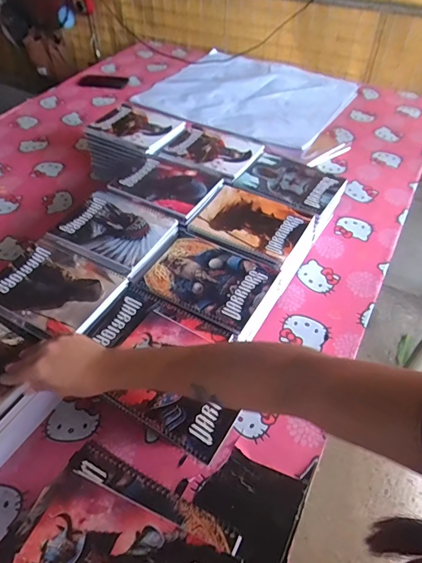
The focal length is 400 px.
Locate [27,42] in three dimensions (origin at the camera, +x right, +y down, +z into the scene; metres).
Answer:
(-0.928, -1.211, 2.016)

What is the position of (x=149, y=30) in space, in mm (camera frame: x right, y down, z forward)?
(-267, -1087, 1721)

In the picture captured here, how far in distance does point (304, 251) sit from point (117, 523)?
0.606 meters

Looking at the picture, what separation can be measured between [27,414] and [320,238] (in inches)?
26.16

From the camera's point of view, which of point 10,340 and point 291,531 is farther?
point 10,340

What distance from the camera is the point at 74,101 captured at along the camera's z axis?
1354 millimetres

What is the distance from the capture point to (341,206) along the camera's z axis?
0.961 m

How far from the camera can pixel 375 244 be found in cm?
90.8

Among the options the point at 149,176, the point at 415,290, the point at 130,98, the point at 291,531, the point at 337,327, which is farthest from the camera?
the point at 415,290

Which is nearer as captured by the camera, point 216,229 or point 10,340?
point 10,340

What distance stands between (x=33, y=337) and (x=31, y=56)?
202.2cm

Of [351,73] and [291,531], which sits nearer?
[291,531]

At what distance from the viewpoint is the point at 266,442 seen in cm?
59.4

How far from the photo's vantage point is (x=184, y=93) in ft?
4.442

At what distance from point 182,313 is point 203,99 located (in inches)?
38.01

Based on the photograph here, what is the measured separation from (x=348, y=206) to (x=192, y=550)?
81.6cm

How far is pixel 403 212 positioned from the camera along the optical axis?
97.9cm

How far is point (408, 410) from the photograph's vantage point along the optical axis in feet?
1.018

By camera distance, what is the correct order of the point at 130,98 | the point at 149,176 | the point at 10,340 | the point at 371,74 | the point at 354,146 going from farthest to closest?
the point at 371,74 → the point at 130,98 → the point at 354,146 → the point at 149,176 → the point at 10,340

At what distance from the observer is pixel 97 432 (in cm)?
60.5

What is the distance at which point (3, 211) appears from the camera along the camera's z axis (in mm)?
969

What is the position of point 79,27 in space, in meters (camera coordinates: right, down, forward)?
(-0.642, -1.233, 1.935)

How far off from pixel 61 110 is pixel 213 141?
0.664 metres
